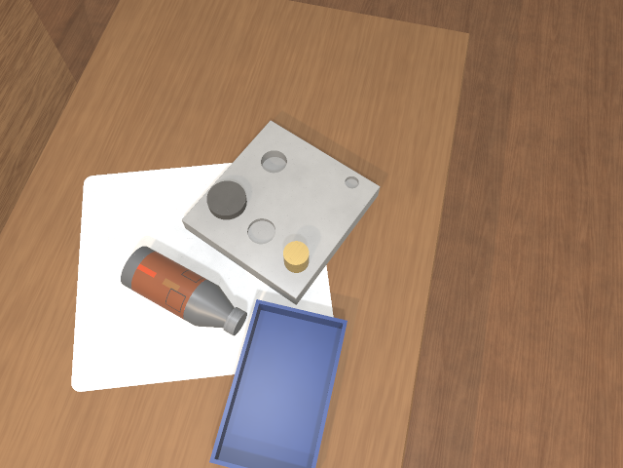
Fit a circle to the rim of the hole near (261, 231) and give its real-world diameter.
3.4 centimeters.

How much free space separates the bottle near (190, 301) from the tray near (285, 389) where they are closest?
0.7 centimeters.

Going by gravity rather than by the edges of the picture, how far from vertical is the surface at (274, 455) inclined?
90°.

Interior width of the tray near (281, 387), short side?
9.8 centimeters.

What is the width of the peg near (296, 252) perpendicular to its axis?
3.0 centimeters.

